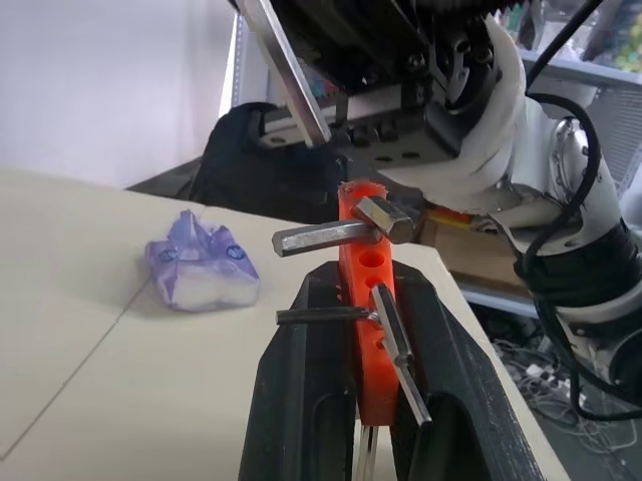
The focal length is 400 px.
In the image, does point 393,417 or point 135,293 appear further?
point 135,293

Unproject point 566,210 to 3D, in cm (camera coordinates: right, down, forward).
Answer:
(12.9, -1.6, 20.6)

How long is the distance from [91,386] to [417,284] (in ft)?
0.975

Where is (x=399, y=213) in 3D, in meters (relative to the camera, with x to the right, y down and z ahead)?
(0.015, -0.005, 0.075)

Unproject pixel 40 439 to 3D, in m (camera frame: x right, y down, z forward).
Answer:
(-0.176, 0.124, 0.246)

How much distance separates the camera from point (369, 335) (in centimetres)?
6.7

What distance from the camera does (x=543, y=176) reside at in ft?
0.662

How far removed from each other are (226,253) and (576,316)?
303 mm

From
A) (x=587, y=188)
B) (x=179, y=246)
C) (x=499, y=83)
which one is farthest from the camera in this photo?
(x=179, y=246)

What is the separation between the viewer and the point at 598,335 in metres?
0.235

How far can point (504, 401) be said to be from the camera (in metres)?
0.061

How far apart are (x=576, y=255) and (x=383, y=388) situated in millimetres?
204

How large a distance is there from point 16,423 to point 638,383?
38.5 centimetres

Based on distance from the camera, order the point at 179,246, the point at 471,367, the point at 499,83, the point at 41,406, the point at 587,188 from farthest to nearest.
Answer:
the point at 179,246 → the point at 41,406 → the point at 587,188 → the point at 499,83 → the point at 471,367

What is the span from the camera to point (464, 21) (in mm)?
121

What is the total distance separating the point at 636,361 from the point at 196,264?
0.329 meters

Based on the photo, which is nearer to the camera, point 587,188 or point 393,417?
point 393,417

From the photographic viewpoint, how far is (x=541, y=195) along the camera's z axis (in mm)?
204

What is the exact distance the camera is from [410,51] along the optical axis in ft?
0.369

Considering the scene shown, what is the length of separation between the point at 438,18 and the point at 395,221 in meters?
0.083

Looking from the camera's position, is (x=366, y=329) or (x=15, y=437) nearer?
(x=366, y=329)

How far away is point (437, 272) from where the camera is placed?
59.9cm

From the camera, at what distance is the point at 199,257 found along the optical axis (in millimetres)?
379
